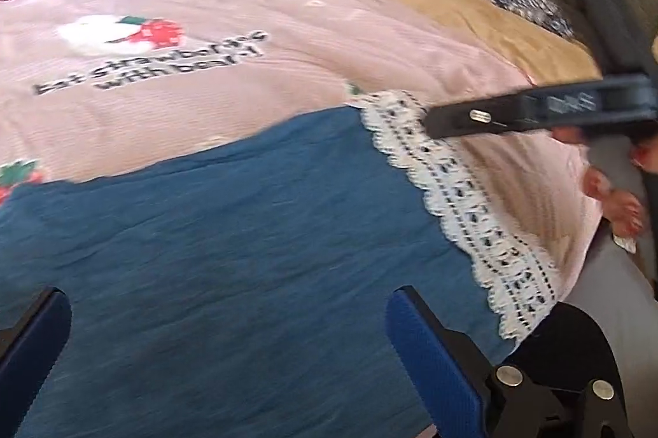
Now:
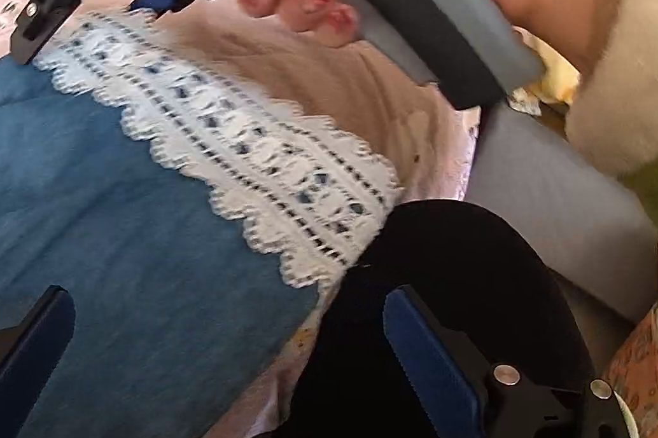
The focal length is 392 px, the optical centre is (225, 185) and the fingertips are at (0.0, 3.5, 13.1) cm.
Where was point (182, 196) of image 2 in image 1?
[459, 263]
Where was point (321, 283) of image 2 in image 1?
[517, 339]
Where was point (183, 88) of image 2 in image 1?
[461, 189]
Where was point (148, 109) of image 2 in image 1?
[439, 197]
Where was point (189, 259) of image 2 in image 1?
[455, 304]
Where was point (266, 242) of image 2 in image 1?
[497, 306]
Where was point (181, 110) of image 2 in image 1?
[457, 204]
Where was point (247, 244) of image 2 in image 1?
[488, 304]
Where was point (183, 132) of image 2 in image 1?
[457, 219]
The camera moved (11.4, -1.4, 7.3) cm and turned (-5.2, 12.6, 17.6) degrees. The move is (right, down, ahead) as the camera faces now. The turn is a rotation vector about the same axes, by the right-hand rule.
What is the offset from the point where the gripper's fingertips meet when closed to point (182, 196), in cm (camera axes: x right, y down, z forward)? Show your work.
In image 1: (459, 263)
Lens distortion: too large to triangulate
Estimated depth ≈ 15.6 cm
Right of the camera = (x − centre x) × depth ÷ focal length = (182 − 225) × 15.6 ÷ 392 = -1.7 cm
Down from the camera = (y − centre y) × depth ÷ focal length = (196 − 185) × 15.6 ÷ 392 = 0.4 cm
From the fingertips = (right, down, depth) − fingertips = (-1.7, 0.4, 15.6) − (0.0, 3.5, 13.1) = (-1.7, -3.1, 2.5) cm
Between the fingers? no
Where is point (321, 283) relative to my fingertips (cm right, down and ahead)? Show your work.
In image 1: (517, 339)
Lens distortion: too large to triangulate
Estimated depth ≈ 14.4 cm
Right of the camera ≈ 3.7 cm
Down from the camera ≈ 3.7 cm
From the fingertips = (right, down, depth) − fingertips = (3.7, 3.7, 14.4) − (0.0, 3.5, 13.1) = (3.7, 0.2, 1.3) cm
Between the fingers? maybe
